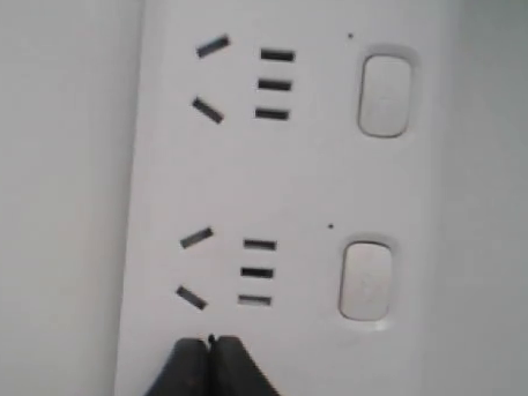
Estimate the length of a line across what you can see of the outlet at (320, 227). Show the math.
True size ≈ 7.1 cm
Edges: (129, 212), (432, 237)
Size in pixels = √((432 − 129)² + (237 − 212)²) = 304 px
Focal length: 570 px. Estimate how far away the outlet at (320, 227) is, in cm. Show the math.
Depth = focal length × true size ÷ size in pixels = 570 × 7.1 ÷ 304 = 13.3 cm
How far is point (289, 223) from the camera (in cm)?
13.2
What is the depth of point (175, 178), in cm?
13.1
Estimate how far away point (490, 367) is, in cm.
16.0
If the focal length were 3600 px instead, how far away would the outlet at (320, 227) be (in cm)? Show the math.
Depth = focal length × true size ÷ size in pixels = 3600 × 7.1 ÷ 304 = 84.1 cm
